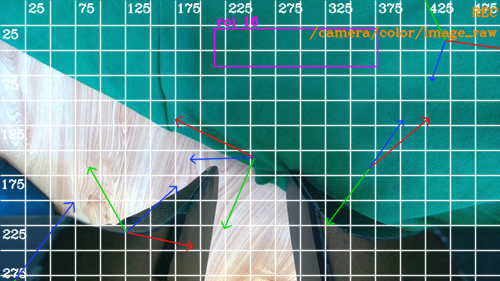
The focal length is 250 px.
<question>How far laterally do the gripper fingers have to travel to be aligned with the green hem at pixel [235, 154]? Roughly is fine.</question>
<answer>Left 1 cm.</answer>
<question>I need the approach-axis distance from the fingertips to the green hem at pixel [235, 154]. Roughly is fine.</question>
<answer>1 cm.</answer>
